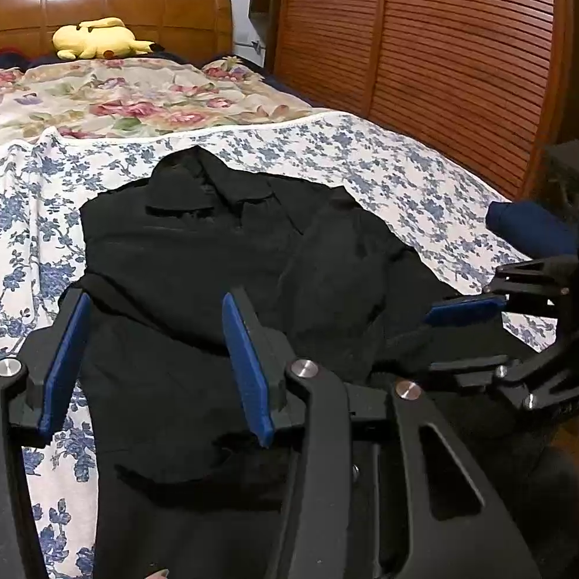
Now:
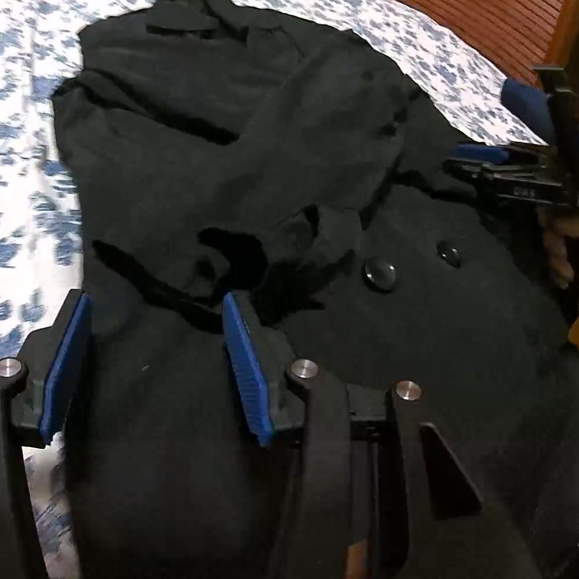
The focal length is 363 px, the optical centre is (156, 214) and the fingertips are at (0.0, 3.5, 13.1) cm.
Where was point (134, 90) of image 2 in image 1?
[138, 300]
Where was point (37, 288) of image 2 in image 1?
[62, 498]
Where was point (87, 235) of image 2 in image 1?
[103, 462]
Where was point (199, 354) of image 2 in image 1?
[206, 539]
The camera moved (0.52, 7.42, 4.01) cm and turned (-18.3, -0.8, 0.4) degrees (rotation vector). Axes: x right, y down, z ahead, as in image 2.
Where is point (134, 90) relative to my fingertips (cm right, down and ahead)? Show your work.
Match in image 1: (138, 300)
Lens distortion: too large to triangulate
Estimated depth ≈ 28.7 cm
Right of the camera ≈ -1.8 cm
Down from the camera ≈ -10.2 cm
From the fingertips = (right, down, depth) − fingertips = (-1.8, -10.2, 28.7) − (0.0, 3.5, 13.1) = (-1.8, -13.7, 15.6) cm
Would closing now pinch that exact spot? no
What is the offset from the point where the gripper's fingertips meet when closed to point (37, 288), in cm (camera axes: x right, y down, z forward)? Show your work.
Match in image 1: (62, 498)
Lens distortion: too large to triangulate
Estimated depth ≈ 16.6 cm
Right of the camera ≈ -5.7 cm
Down from the camera ≈ 3.6 cm
From the fingertips = (right, down, depth) − fingertips = (-5.7, 3.6, 16.6) − (0.0, 3.5, 13.1) = (-5.7, 0.1, 3.5) cm
Would closing now pinch that exact spot? no
